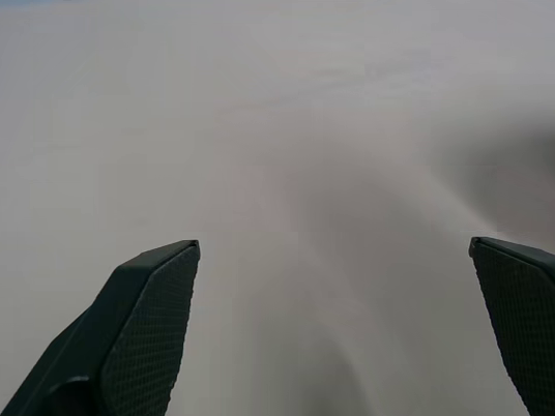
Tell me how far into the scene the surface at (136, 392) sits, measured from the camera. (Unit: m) 0.065 m.
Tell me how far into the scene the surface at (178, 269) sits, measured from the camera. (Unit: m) 0.089 m.
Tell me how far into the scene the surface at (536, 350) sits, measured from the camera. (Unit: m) 0.071 m.
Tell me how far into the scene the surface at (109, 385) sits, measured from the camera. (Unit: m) 0.058 m.
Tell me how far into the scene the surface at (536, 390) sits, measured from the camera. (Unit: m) 0.071 m.
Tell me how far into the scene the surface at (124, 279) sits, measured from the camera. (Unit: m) 0.074 m.
